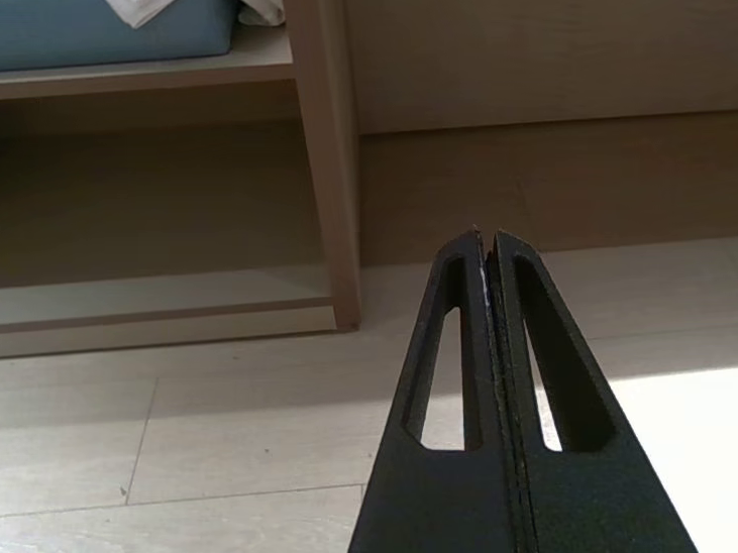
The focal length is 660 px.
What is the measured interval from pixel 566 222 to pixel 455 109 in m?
0.348

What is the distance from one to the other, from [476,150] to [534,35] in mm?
239

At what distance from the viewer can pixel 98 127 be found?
129.8cm

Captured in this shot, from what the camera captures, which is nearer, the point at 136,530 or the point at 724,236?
the point at 136,530

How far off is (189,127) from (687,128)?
993 mm

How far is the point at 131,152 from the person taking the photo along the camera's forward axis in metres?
1.251

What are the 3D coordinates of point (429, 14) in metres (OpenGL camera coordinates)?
(0.114, 0.474, -1.180)

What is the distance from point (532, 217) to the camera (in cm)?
113.8

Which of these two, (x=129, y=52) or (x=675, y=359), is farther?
(x=675, y=359)

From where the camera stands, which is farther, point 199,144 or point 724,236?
point 199,144

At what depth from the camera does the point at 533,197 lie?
117.4 centimetres

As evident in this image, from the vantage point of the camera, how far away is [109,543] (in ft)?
2.598

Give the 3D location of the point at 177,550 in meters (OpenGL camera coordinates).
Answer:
(-0.218, -0.316, -0.776)

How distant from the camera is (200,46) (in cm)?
71.4

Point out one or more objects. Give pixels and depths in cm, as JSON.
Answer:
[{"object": "pale base board", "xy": [64, 309], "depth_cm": 97.0}, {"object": "upright panel", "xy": [324, 161], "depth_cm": 78.5}]

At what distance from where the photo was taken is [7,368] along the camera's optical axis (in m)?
0.999

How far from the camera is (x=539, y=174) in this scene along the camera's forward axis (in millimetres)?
1220

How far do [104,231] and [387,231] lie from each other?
45.7 cm
